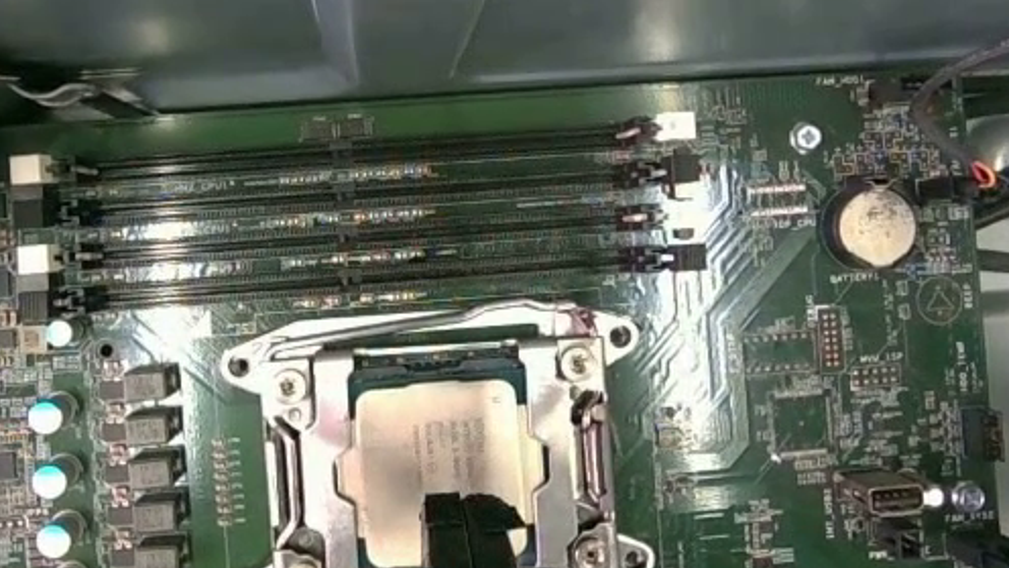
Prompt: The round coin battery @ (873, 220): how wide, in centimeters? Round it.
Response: Roughly 2 centimeters.

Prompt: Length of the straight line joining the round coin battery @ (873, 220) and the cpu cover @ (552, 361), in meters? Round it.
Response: Roughly 0.09 meters.

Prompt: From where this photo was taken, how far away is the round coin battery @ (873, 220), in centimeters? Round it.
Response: Roughly 20 centimeters.

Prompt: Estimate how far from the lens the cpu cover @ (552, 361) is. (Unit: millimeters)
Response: Roughly 195 millimeters.

